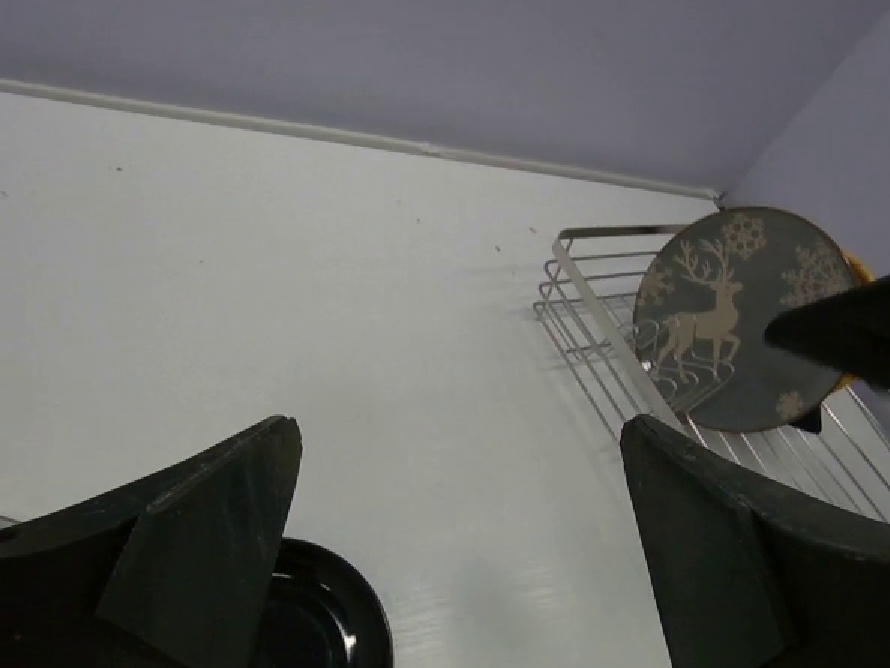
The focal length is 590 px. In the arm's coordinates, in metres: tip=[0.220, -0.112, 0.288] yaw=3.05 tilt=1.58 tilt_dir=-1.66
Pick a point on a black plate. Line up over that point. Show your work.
Black plate: pixel (324, 646)
Going straight down, the gripper lands at: (310, 665)
Offset right in the picture: about 0.006 m
Offset up in the picture: about 0.011 m
Picture right, in the arm's axes = (cos(yaw), sin(yaw)) = (cos(3.05), sin(3.05)) = (-0.996, 0.091)
Picture up, in the arm's axes = (-sin(yaw), cos(yaw)) = (-0.091, -0.996)
Move = offset right * picture right + offset up * picture up = 0.006 * (-0.996, 0.091) + 0.011 * (-0.091, -0.996) = (-0.007, -0.010) m
Target = tip + move = (0.220, -0.112) + (-0.007, -0.010) = (0.213, -0.122) m
Length of the move = sqrt((-0.007)^2 + (-0.010)^2) = 0.012 m
Lined up to begin with (within 0.02 m)? 0.012 < 0.02, so yes
